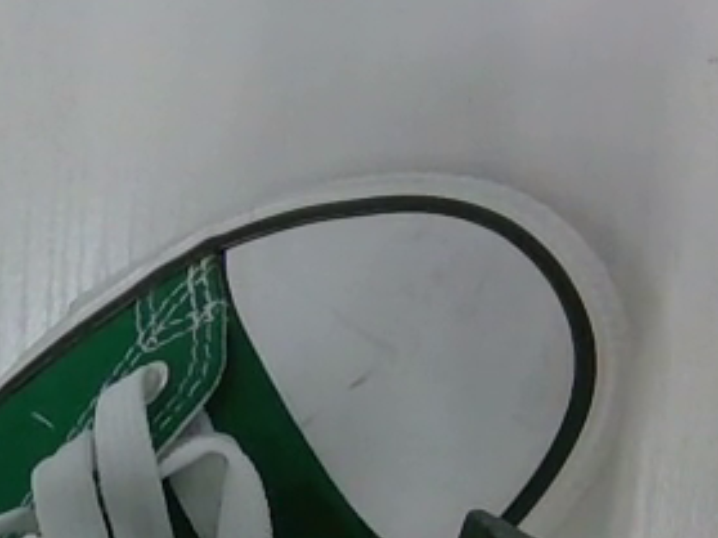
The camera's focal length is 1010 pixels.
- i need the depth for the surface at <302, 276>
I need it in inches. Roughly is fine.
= 7
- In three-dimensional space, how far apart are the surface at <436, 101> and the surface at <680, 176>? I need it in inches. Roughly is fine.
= 2
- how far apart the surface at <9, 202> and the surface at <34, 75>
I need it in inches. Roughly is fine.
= 1
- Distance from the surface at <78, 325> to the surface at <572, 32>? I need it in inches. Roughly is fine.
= 5
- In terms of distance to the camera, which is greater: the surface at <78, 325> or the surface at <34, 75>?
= surface at <34, 75>
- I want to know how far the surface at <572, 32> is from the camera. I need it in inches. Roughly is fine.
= 9
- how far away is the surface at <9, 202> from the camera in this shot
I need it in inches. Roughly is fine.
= 9
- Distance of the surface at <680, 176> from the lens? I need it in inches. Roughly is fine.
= 8
